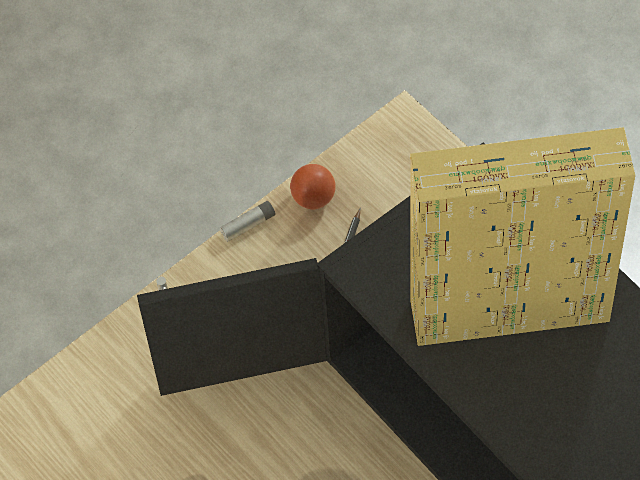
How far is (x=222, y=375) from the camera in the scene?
240.6 centimetres

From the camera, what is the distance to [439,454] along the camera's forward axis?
235.3 centimetres

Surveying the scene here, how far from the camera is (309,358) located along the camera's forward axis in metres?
2.416

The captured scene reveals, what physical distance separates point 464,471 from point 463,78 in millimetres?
1200

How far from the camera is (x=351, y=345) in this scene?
2.430m

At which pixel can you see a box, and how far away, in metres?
[517, 234], 2.004 metres

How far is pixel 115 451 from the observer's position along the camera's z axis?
2.385m

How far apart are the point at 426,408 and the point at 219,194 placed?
1.011 metres

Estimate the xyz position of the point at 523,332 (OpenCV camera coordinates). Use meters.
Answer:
(0.219, 0.100, 2.186)

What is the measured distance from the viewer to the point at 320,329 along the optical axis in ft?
7.744

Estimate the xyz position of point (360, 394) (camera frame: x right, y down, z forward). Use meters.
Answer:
(0.048, 0.183, 2.404)

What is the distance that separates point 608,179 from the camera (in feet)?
6.348

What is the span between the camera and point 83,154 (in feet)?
11.034

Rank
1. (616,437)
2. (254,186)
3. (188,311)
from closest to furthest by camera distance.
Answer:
(616,437) → (188,311) → (254,186)

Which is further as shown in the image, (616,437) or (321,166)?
(321,166)

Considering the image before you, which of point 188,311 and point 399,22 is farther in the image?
point 399,22

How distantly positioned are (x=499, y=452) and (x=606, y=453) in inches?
4.37

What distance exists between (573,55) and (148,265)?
80.6 centimetres
